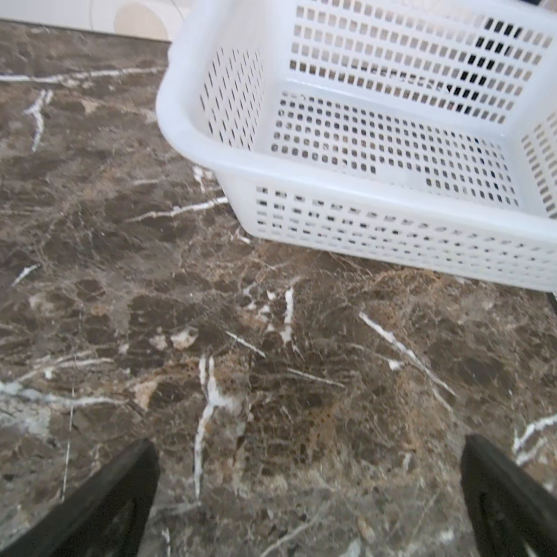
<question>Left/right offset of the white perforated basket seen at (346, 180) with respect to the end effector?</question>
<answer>0.017 m to the right</answer>
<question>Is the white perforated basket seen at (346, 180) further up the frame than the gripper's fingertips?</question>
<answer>yes</answer>
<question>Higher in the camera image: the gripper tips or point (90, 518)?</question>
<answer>the gripper tips</answer>
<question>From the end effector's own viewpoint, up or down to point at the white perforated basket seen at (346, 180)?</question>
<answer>up</answer>
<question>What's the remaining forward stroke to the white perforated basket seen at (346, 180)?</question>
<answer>about 0.086 m</answer>
